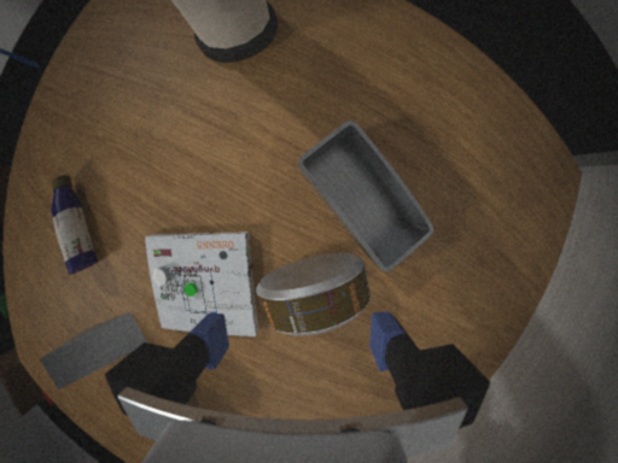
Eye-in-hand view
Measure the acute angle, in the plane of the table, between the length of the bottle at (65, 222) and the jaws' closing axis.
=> roughly 71°
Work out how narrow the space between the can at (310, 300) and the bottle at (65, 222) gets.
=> roughly 0.216 m
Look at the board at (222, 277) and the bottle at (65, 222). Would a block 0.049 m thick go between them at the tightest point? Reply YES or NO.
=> YES
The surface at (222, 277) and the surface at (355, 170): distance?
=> roughly 0.157 m
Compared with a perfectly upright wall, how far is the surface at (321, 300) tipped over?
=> roughly 82°
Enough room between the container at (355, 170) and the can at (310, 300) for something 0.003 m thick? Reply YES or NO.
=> YES
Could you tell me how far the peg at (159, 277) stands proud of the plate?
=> roughly 0.010 m
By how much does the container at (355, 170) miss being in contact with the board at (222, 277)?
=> roughly 0.071 m
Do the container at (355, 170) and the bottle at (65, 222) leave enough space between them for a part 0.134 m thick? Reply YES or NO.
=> YES
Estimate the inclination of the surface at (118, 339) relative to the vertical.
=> roughly 50°
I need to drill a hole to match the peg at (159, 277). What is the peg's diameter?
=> roughly 0.017 m
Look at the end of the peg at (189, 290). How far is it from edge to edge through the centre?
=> roughly 0.012 m
